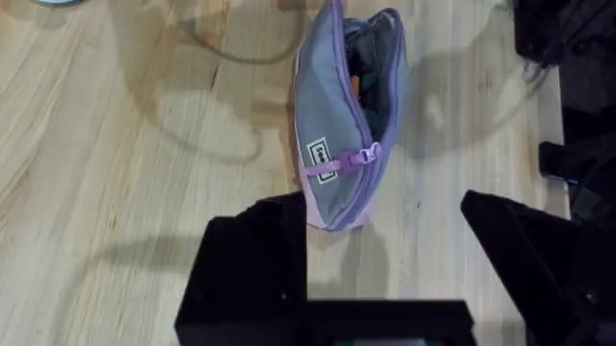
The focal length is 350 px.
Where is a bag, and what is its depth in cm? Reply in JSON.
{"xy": [336, 114], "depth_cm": 30.2}
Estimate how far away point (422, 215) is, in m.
0.388
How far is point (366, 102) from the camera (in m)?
0.371
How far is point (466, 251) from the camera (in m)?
0.389
